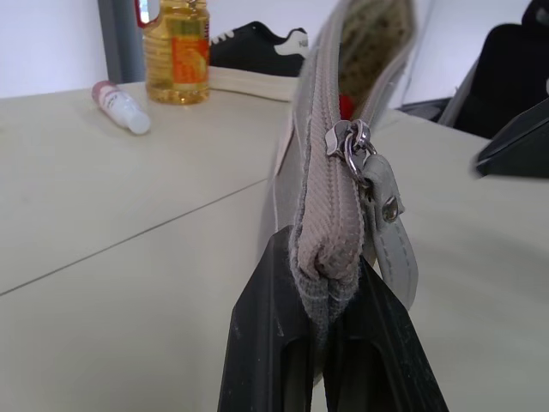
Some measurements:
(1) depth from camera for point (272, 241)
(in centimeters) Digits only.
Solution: 8.1
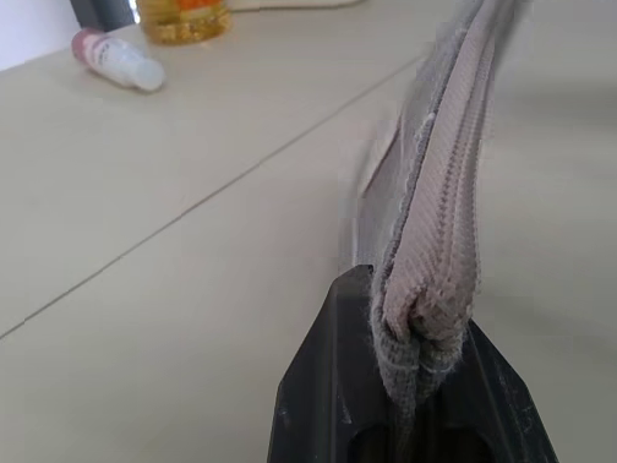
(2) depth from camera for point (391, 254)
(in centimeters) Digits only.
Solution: 6.6
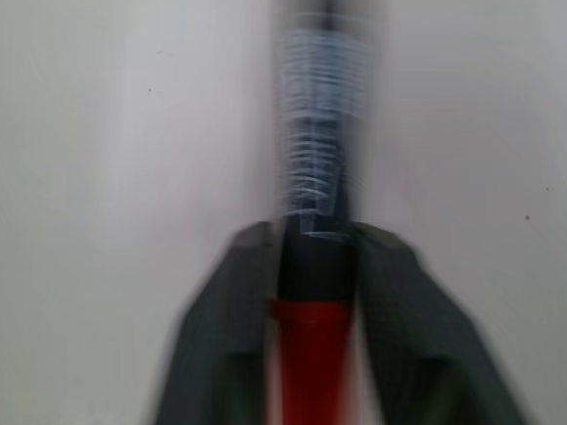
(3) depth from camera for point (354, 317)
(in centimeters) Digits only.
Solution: 8.8
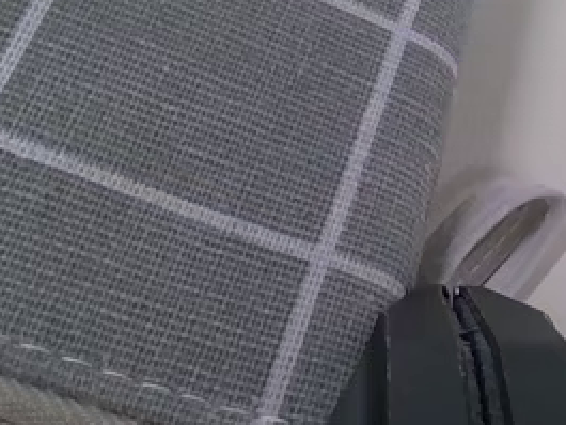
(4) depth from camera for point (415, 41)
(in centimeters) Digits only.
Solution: 11.2
